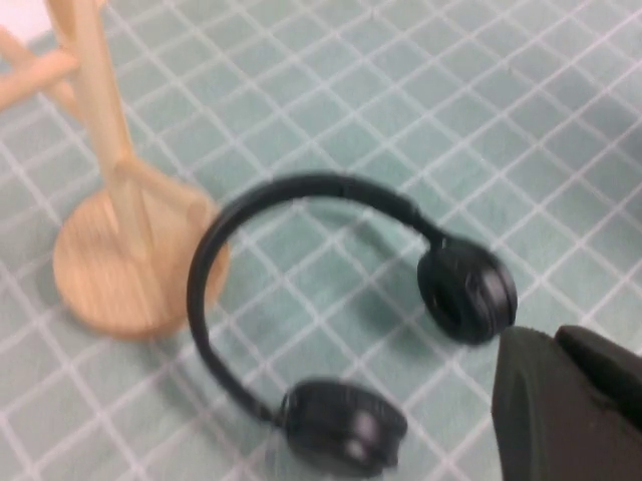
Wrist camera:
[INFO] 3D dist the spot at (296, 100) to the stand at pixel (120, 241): 19.9 cm
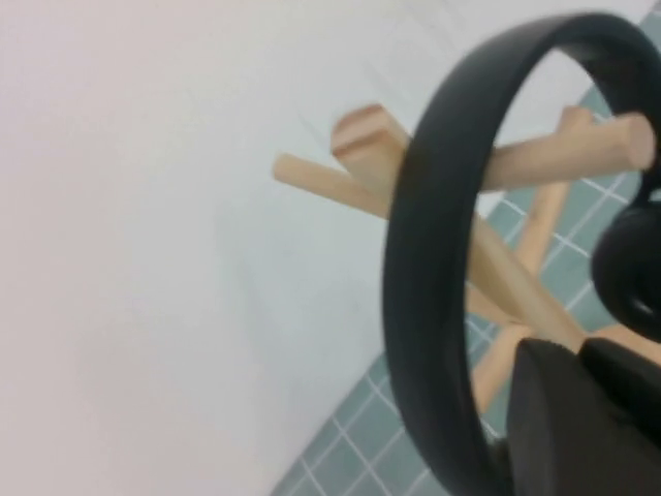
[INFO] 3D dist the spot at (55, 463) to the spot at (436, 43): 39.3 cm
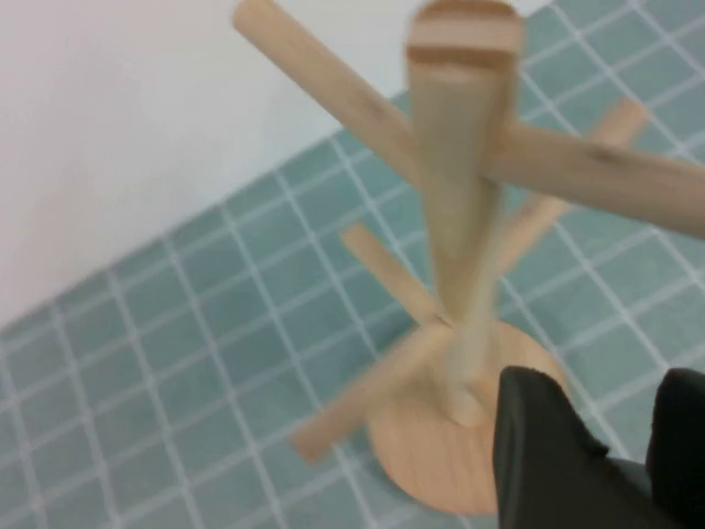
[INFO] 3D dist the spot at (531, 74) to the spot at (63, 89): 32.0 cm
